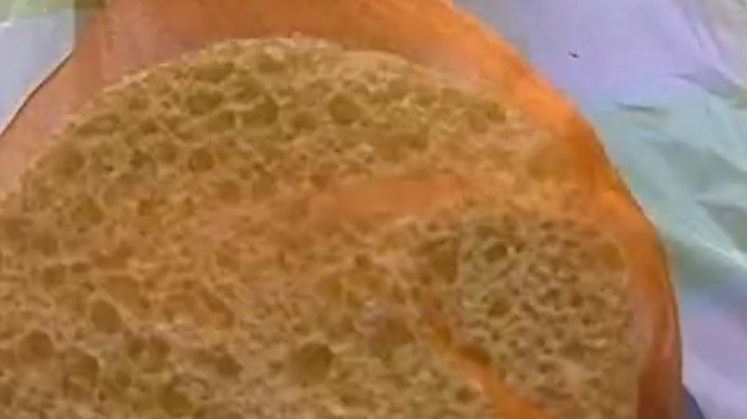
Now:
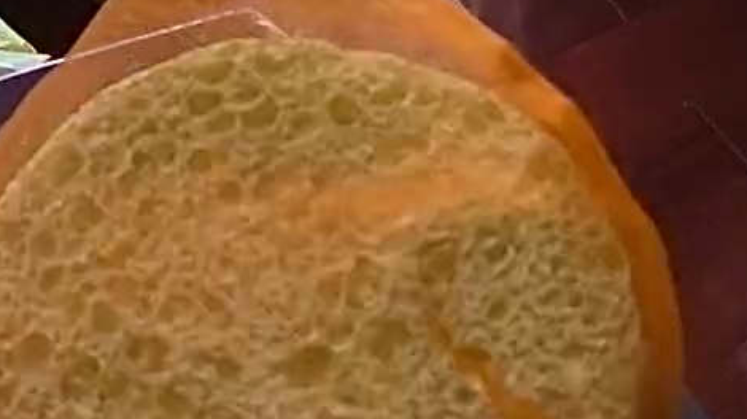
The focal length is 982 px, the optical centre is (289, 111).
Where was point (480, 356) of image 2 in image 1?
moved
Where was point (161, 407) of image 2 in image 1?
moved
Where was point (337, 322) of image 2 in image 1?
moved
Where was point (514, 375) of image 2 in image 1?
moved
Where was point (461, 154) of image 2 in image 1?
moved
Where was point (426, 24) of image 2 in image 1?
moved
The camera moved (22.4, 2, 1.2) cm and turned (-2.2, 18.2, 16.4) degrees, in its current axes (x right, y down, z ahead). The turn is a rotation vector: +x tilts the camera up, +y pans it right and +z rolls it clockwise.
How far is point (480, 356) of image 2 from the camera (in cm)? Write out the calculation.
In image 1: it moved, so can't triangulate
Depth by eye ≈ 9.4 cm
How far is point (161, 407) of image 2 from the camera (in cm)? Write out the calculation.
In image 1: it moved, so can't triangulate
Depth by eye ≈ 9.6 cm
